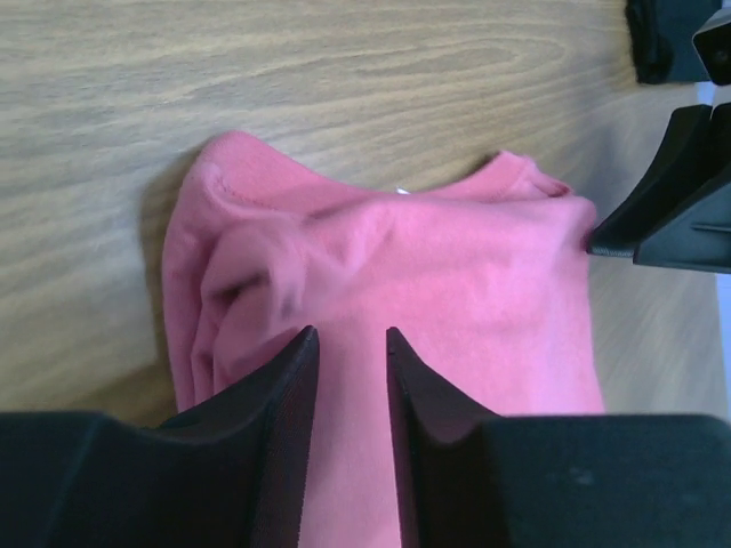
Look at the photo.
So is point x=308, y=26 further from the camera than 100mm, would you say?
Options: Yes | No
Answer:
Yes
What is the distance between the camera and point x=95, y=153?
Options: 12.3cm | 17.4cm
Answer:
12.3cm
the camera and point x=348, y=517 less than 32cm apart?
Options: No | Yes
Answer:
Yes
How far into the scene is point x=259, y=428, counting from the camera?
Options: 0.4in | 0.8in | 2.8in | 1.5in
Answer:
2.8in
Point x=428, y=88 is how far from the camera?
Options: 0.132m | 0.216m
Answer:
0.216m
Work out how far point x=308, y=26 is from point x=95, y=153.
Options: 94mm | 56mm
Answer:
94mm
